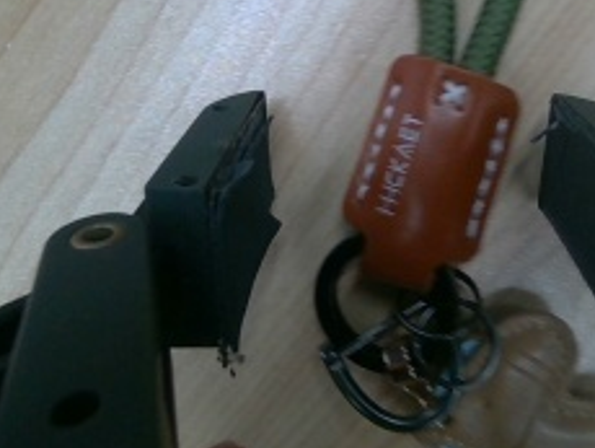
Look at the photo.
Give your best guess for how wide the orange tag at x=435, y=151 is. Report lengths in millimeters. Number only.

25

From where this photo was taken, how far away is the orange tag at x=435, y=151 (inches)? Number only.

4.0

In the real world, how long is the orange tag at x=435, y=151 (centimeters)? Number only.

4.2

